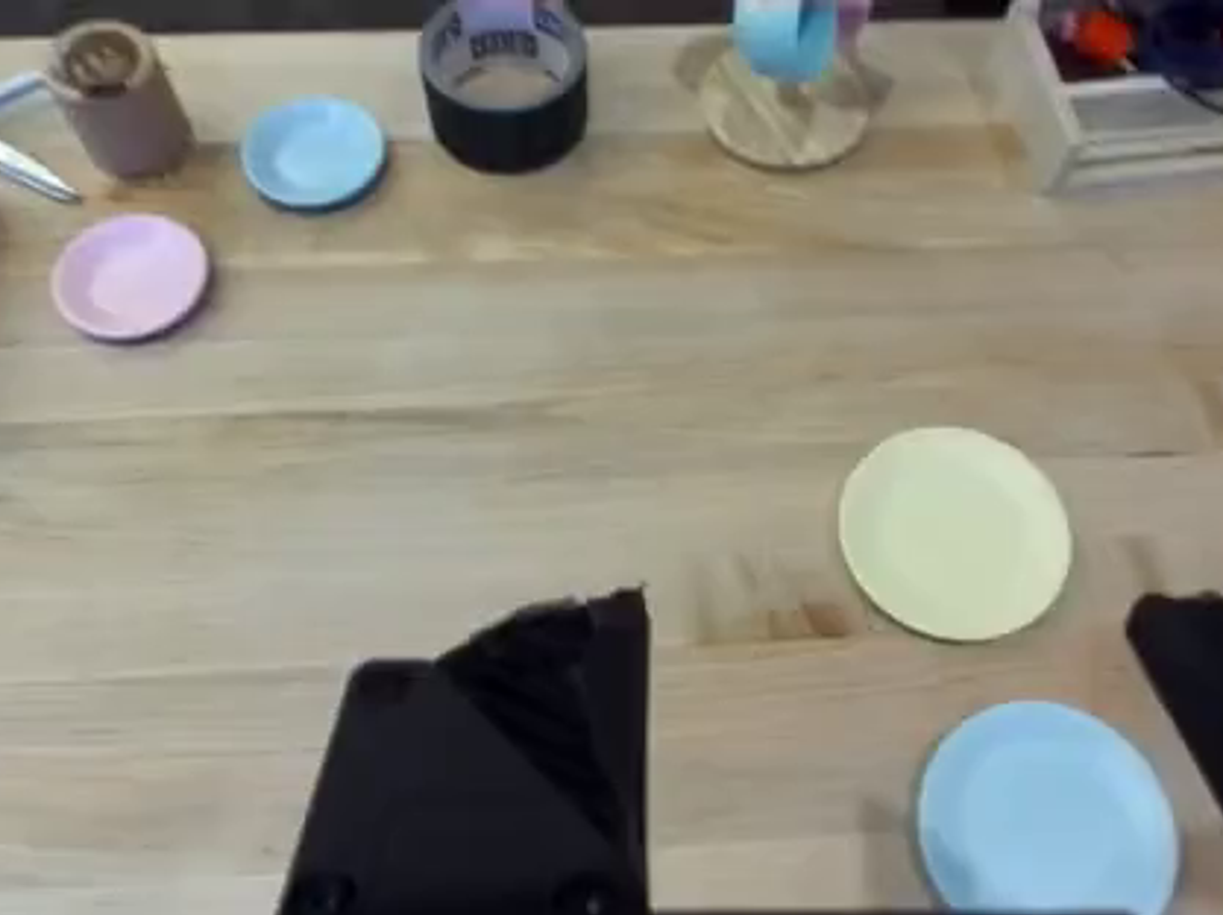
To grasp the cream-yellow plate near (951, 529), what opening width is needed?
11.8 cm
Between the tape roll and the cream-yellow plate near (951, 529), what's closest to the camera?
the cream-yellow plate
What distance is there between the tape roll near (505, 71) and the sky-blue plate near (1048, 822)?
50.8 cm
